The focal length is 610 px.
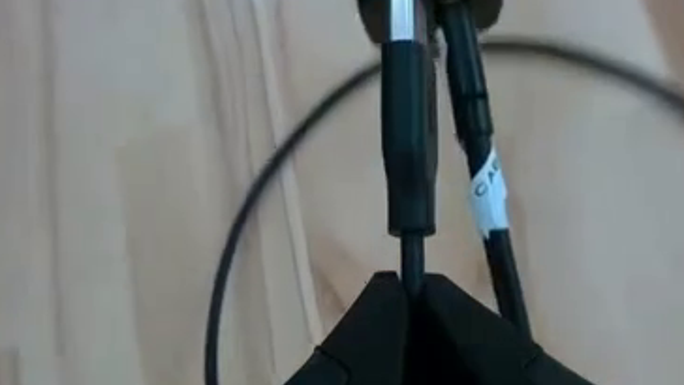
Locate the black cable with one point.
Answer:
(412, 162)

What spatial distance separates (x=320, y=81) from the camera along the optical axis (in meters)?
0.314

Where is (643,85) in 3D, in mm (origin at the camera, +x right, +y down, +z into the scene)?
(142, -51, 283)

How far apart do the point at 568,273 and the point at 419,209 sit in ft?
0.643

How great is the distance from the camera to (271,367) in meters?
0.289

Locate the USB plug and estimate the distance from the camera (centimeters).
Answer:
(404, 8), 11.8 centimeters

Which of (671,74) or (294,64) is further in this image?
(294,64)

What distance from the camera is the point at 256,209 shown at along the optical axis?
1.006 ft

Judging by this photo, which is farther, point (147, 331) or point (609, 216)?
point (147, 331)

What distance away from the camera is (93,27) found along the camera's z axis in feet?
1.140

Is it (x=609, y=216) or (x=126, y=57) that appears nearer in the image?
(x=609, y=216)

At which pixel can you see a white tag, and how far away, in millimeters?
(489, 200), 126 millimeters

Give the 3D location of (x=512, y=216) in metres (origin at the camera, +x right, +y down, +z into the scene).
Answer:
(0.079, 0.011, 0.282)

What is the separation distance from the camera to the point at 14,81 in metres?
0.350

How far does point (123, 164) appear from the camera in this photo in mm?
326

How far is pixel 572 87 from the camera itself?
0.289 metres

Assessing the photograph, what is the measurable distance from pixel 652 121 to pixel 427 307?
0.774 feet

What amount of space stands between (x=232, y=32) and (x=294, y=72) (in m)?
0.043

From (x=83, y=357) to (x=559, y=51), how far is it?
280 mm

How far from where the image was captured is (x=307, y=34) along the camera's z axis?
321mm
